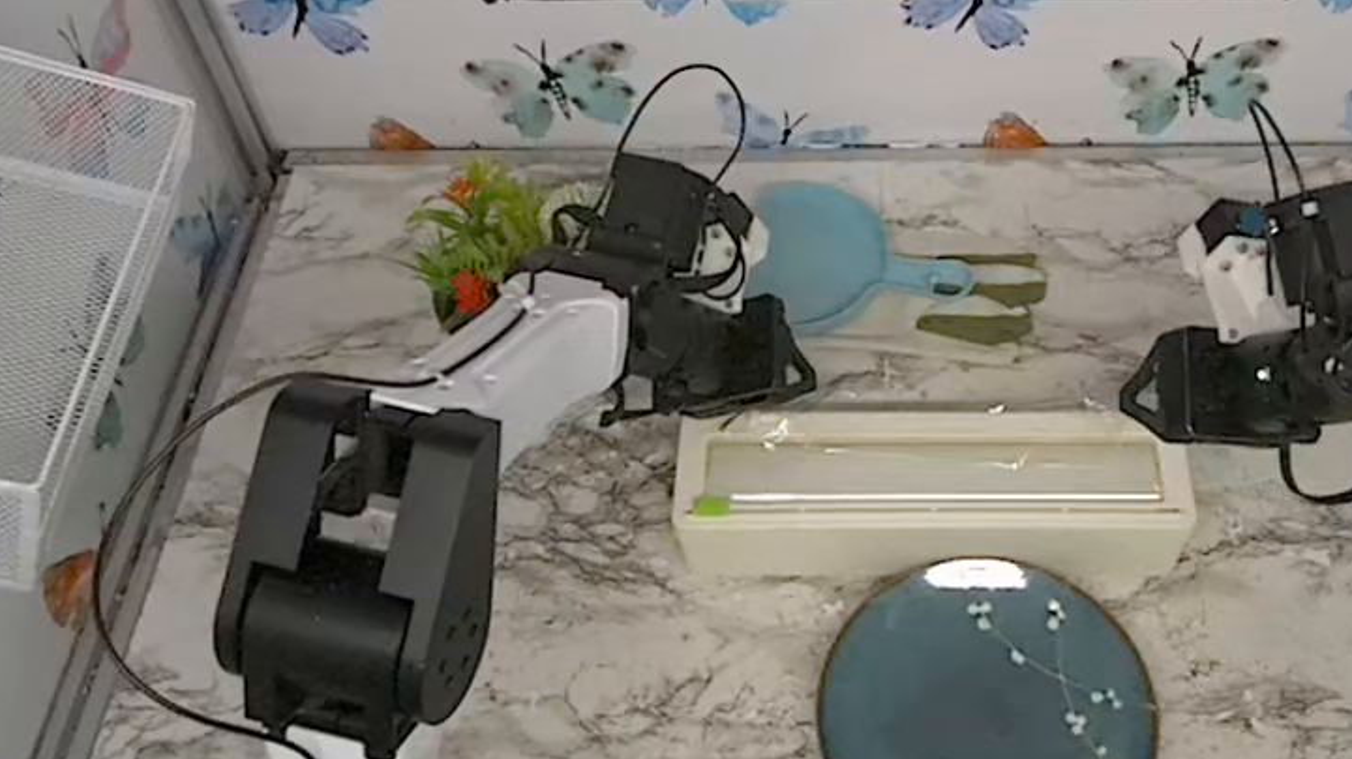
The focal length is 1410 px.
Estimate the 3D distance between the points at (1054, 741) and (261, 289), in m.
0.73
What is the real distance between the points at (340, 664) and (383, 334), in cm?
59.7
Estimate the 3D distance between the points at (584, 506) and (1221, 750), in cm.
46.4
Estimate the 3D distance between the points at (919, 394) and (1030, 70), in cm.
31.4
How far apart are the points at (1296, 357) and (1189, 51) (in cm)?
49.0
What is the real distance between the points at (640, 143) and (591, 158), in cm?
4.9
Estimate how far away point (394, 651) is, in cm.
55.0
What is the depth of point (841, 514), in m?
0.93
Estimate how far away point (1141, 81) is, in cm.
121.6
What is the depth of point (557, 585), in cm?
97.3
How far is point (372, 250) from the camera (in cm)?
116.7
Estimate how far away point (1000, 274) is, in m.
1.14
